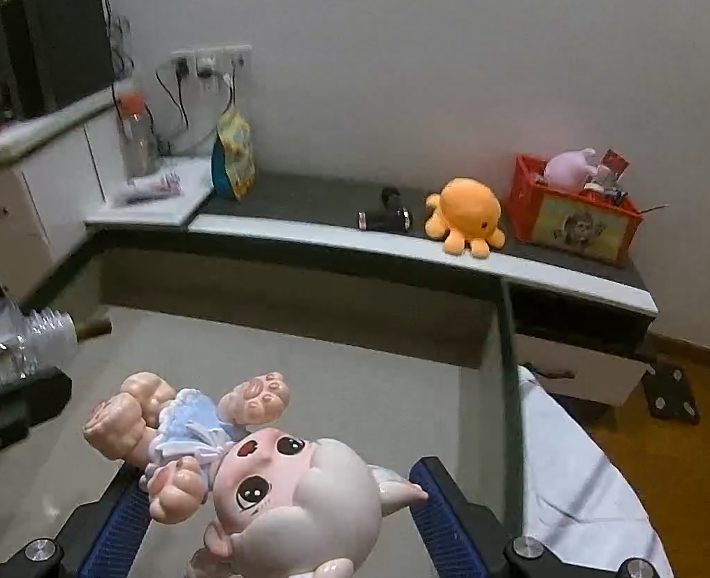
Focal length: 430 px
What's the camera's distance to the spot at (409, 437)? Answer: 21.6 centimetres
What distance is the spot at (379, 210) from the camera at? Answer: 106.9 centimetres
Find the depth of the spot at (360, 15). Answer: 93.8 centimetres
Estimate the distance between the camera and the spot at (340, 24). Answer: 95.8 centimetres
